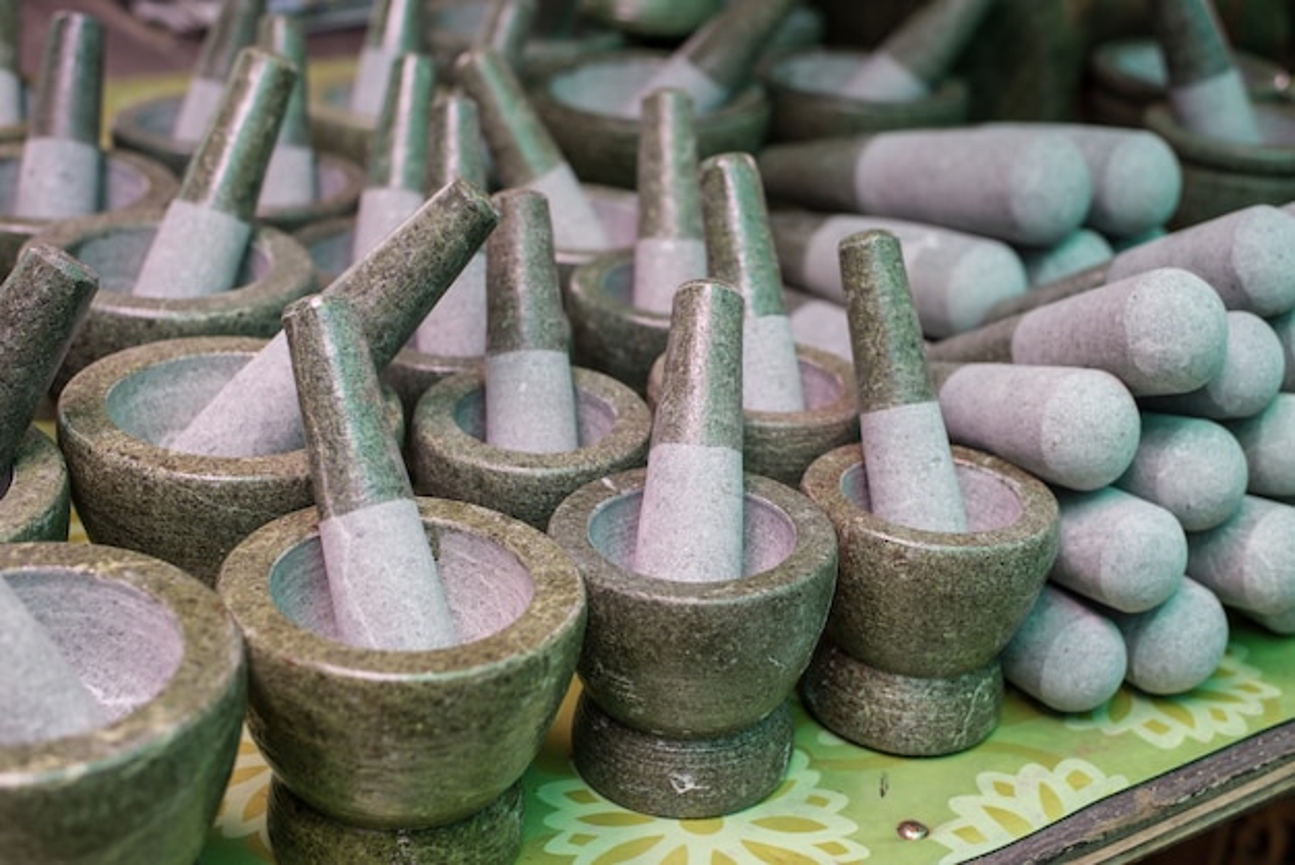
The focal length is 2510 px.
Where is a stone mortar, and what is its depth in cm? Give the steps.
Location: (408, 698)
Edge pixels: (251, 702), (582, 632)
Apparent span = √((582 - 251)² + (702 - 632)²) = 338 px
True span ≈ 12.9 cm
Depth = focal length · true span / apparent span = 2510 · 12.9 / 338 = 95.8 cm
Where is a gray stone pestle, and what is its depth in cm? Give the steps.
Location: (363, 489)
Edge pixels: (313, 299), (408, 650)
Apparent span = √((408 - 313)² + (650 - 299)²) = 364 px
True span ≈ 14.7 cm
Depth = focal length · true span / apparent span = 2510 · 14.7 / 364 = 101.4 cm
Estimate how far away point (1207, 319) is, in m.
1.134
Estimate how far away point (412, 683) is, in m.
0.926
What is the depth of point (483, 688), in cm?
93.6
